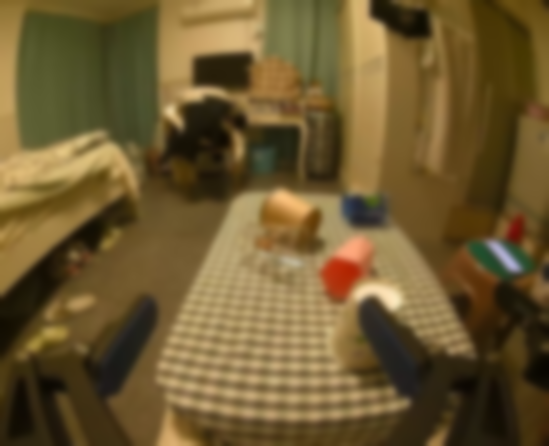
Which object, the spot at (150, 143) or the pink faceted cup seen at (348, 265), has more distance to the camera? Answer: The spot at (150, 143).
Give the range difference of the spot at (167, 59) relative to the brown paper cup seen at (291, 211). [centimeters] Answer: 198.0 cm.
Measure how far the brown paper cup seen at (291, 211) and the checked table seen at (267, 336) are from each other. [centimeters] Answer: 22.5 cm.
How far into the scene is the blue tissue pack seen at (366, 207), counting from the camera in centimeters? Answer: 50.2 cm.
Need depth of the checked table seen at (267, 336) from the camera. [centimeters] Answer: 25.7 cm.
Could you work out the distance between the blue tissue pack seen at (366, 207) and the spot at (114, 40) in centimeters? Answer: 397.5 cm.
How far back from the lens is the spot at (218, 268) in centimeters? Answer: 37.1 cm.
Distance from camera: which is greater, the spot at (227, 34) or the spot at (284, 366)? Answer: The spot at (227, 34).
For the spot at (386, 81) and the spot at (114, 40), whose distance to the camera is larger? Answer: The spot at (114, 40).
